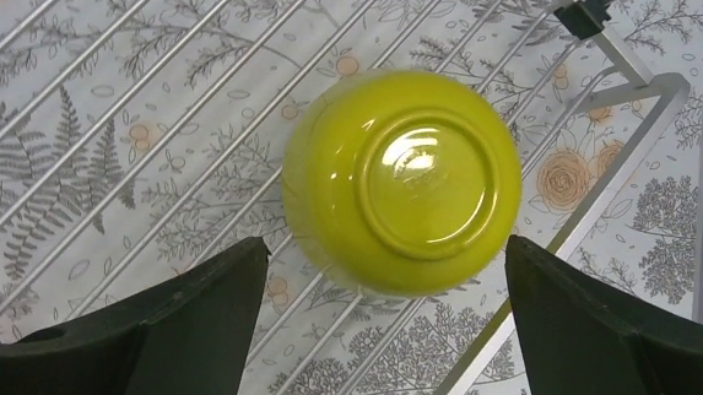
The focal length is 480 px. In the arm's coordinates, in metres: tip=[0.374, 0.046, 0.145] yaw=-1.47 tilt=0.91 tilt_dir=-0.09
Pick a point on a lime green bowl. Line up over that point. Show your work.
Lime green bowl: pixel (401, 164)
Going straight down, the gripper lands at: (364, 237)
Error right in the picture ≈ 0.014 m
Error up in the picture ≈ 0.027 m
Picture right, in the arm's axes = (cos(yaw), sin(yaw)) = (cos(-1.47), sin(-1.47)) = (0.101, -0.995)
Picture up, in the arm's axes = (-sin(yaw), cos(yaw)) = (0.995, 0.101)
Move = error right × picture right + error up × picture up = 0.014 × (0.101, -0.995) + 0.027 × (0.995, 0.101) = (0.028, -0.011) m
New position = tip + move = (0.374, 0.046) + (0.028, -0.011) = (0.402, 0.035) m
Distance to move = √(0.028² + (-0.011)²) = 0.030 m
Lined up to begin with (within 0.02 m)? 0.030 ≥ 0.02, so no
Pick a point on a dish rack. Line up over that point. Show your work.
Dish rack: pixel (580, 3)
Going straight down, the gripper lands at: (364, 237)
Error right in the picture ≈ 0.112 m
Error up in the picture ≈ 0.110 m
Picture right, in the arm's axes = (cos(yaw), sin(yaw)) = (cos(-1.47), sin(-1.47)) = (0.101, -0.995)
Picture up, in the arm's axes = (-sin(yaw), cos(yaw)) = (0.995, 0.101)
Move = error right × picture right + error up × picture up = 0.112 × (0.101, -0.995) + 0.110 × (0.995, 0.101) = (0.121, -0.100) m
New position = tip + move = (0.374, 0.046) + (0.121, -0.100) = (0.495, -0.054) m
Distance to move = √(0.121² + (-0.100)²) = 0.157 m
Lined up to begin with (within 0.02 m)? 0.157 ≥ 0.02, so no
